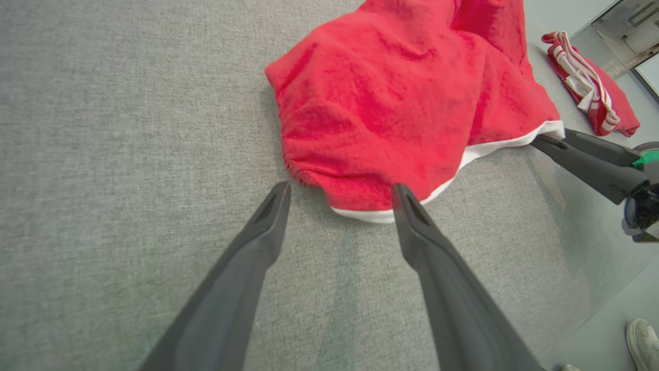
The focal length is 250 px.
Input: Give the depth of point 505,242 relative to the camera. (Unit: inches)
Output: ~6.9 in.
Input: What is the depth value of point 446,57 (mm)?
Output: ~132 mm.
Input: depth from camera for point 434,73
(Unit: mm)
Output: ~127 mm.
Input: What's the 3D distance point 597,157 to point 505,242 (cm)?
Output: ~10.9 cm.
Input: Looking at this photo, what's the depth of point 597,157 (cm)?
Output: ~18.7 cm.
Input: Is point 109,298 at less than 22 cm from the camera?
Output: Yes.
